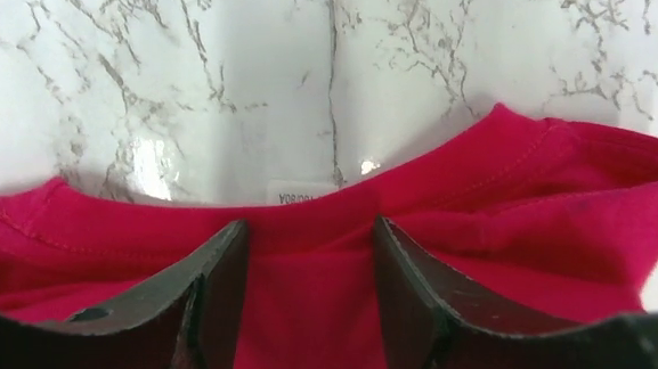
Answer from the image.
Operator: Give me the range from the camera to the red cloth located at 549,208.
1. 13.4 centimetres
2. 6.2 centimetres
Robot: 1
Operator: Where's the red cloth located at 549,208 relative to the claw, left or right?
1. right
2. left
Robot: 1
